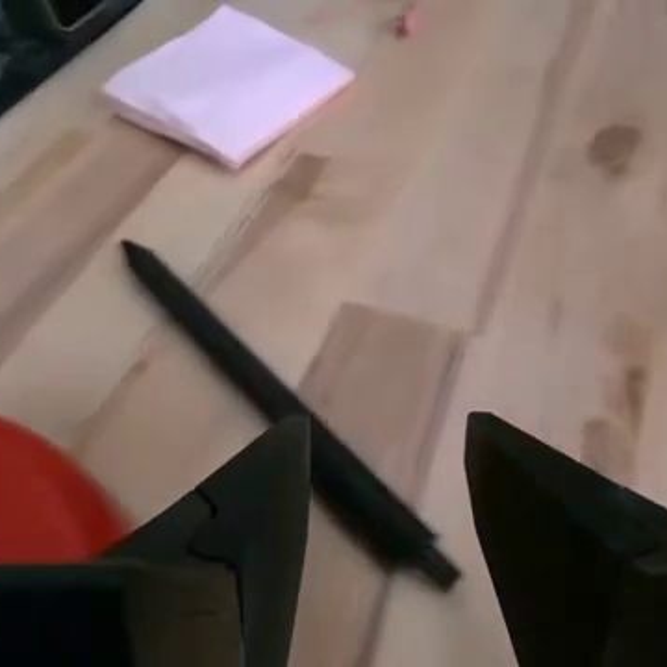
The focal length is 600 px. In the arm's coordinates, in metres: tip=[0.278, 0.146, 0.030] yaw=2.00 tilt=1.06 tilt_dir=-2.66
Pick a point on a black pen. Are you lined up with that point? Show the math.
Black pen: at (375, 515)
Where the gripper would land if lowered straight down: (401, 516)
Error right in the picture ≈ -0.005 m
Error up in the picture ≈ 0.000 m
Picture right, in the arm's axes = (cos(yaw), sin(yaw)) = (cos(2.00), sin(2.00)) = (-0.416, 0.909)
Picture up, in the arm's axes = (-sin(yaw), cos(yaw)) = (-0.909, -0.416)
Move = error right × picture right + error up × picture up = -0.005 × (-0.416, 0.909) + 0.000 × (-0.909, -0.416) = (0.002, -0.005) m
Goal = tip + move = (0.278, 0.146) + (0.002, -0.005) = (0.280, 0.141) m
Length of the move = √(0.002² + (-0.005)²) = 0.005 m
Lined up (within 0.02 m)? 0.005 < 0.02, so yes
